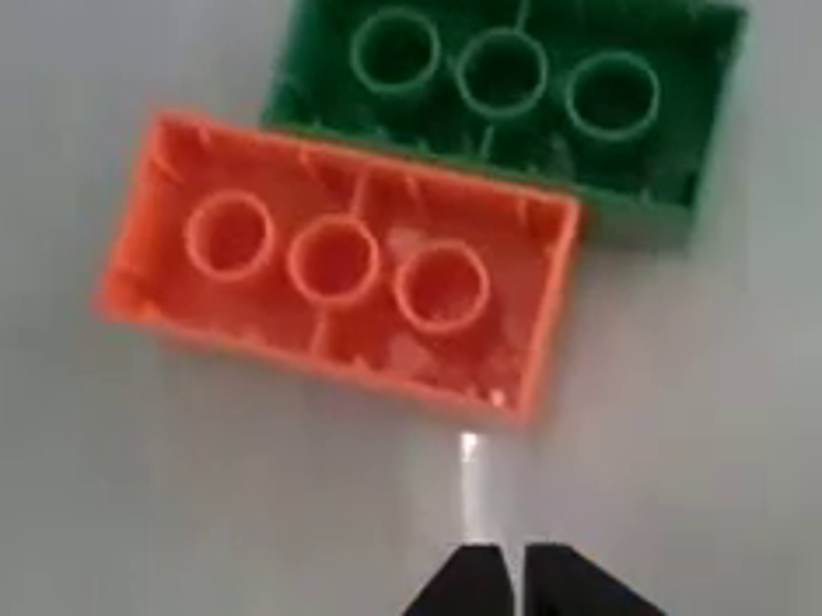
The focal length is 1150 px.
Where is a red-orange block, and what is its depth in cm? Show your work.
Position in the image: (351, 264)
Edge pixels: (127, 210), (559, 314)
Apparent span = sqrt((559 - 127)^2 + (314 - 210)^2) = 444 px
Actual span ≈ 6.4 cm
Distance from the camera = focal length * actual span / apparent span = 1150 * 6.4 / 444 = 16.6 cm
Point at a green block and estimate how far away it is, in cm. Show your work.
Position in the image: (540, 75)
Edge pixels: (292, 28), (713, 133)
Apparent span = sqrt((713 - 292)^2 + (133 - 28)^2) = 434 px
Actual span ≈ 6.2 cm
Distance from the camera = focal length * actual span / apparent span = 1150 * 6.2 / 434 = 16.4 cm
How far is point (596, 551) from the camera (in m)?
0.173
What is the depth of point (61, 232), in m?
0.193
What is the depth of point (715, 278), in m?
0.175
